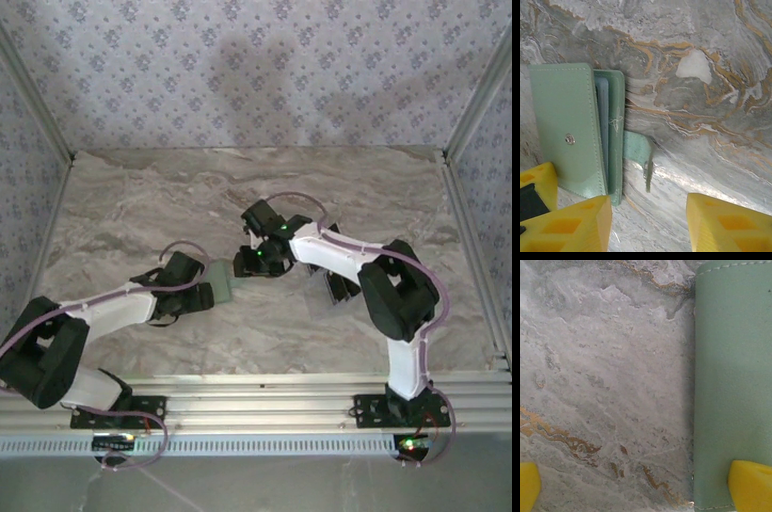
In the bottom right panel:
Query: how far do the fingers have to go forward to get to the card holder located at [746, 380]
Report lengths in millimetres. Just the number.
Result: 9
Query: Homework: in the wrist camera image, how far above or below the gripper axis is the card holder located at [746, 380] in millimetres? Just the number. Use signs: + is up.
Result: 40
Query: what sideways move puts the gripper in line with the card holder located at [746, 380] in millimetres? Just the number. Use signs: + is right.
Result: 45
